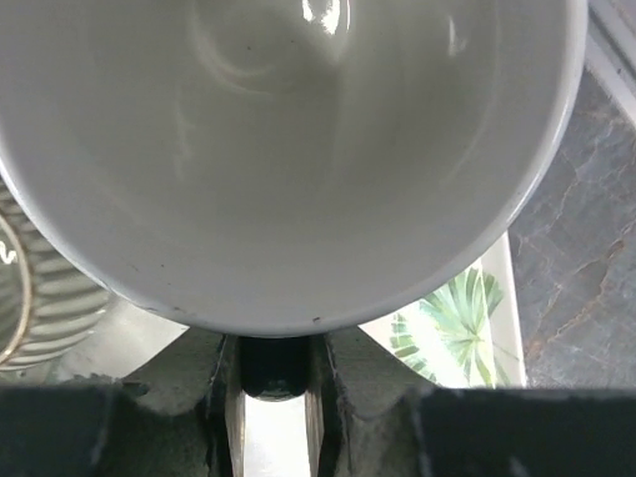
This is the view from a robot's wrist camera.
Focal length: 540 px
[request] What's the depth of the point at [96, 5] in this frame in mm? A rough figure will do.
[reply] Approximately 95 mm
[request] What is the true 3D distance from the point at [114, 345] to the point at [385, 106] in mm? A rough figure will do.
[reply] Approximately 259 mm
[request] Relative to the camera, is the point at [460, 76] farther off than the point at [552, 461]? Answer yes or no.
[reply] Yes
